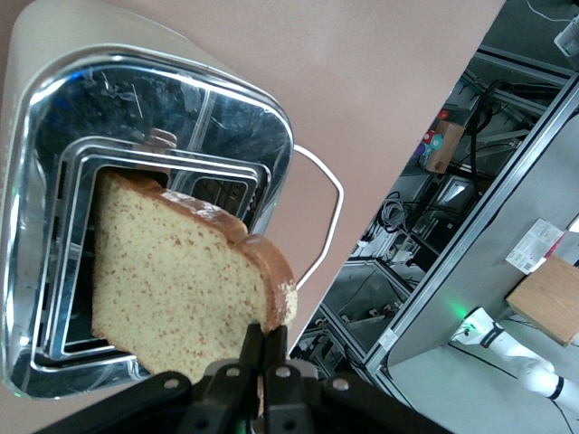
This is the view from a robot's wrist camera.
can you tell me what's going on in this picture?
a black gripper is holding a slice of bread at the slot of a shiny-topped toaster, with a white robot arm and some metal framing in the background.
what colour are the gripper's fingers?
black
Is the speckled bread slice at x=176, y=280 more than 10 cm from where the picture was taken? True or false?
true
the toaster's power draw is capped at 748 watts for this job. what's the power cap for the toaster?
748 watts
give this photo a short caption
gripper holding bread at a toaster
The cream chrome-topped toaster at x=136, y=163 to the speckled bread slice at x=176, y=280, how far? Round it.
~6 cm
